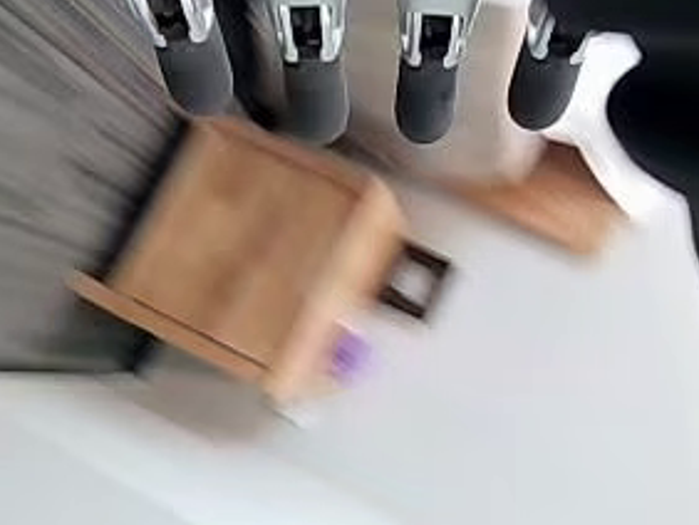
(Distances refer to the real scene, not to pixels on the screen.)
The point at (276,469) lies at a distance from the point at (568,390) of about 57cm.
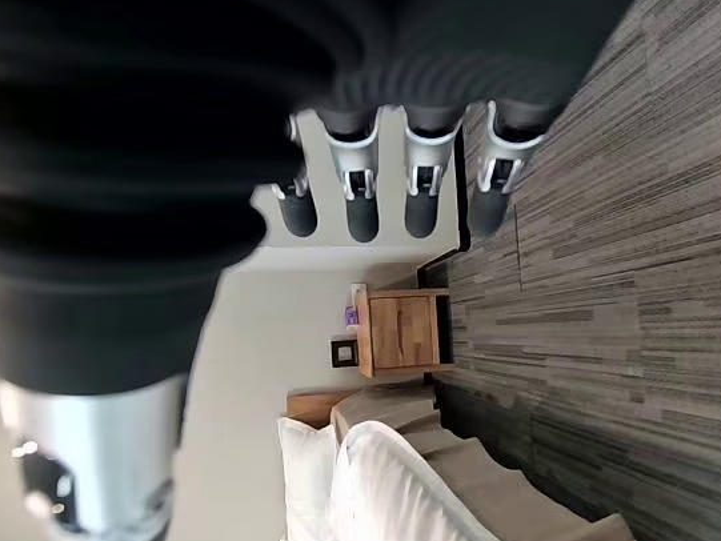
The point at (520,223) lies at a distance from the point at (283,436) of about 141cm.
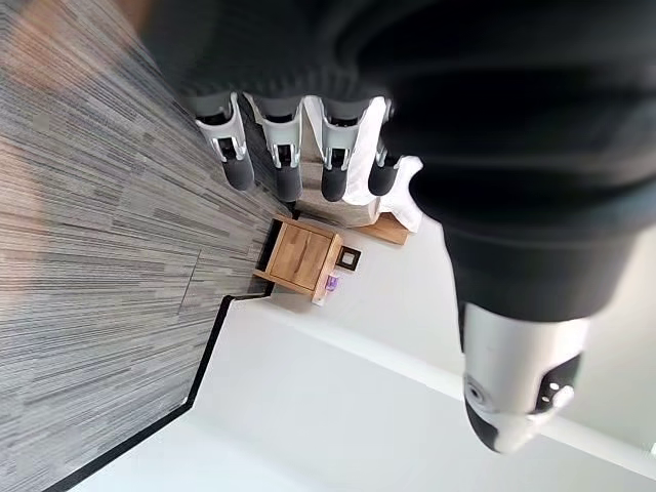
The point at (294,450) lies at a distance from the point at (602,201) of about 172cm.
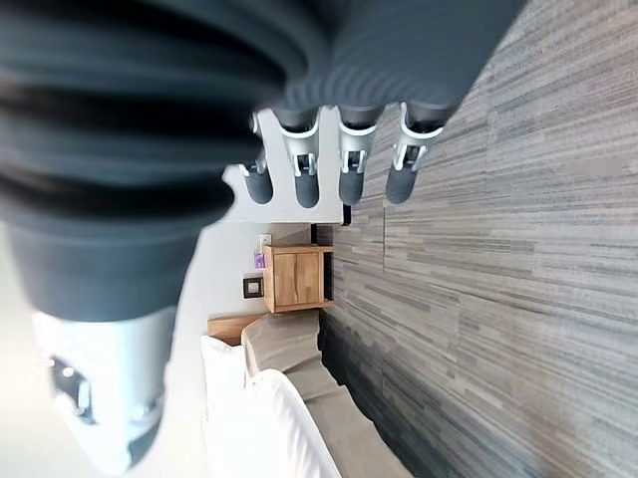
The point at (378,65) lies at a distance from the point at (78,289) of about 10cm.
